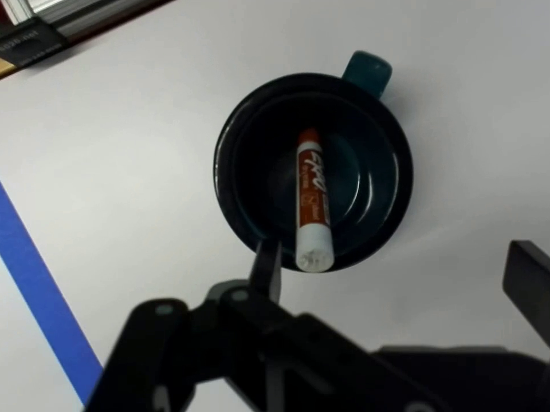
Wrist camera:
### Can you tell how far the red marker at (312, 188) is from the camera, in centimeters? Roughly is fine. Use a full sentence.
The distance from the camera to the red marker at (312, 188) is 21 centimeters.

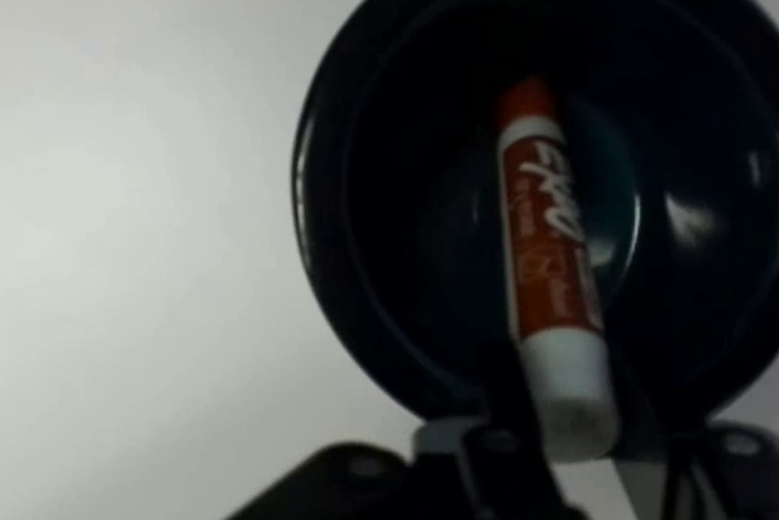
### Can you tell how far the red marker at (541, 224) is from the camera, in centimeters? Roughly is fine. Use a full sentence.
The distance from the camera to the red marker at (541, 224) is 17 centimeters.

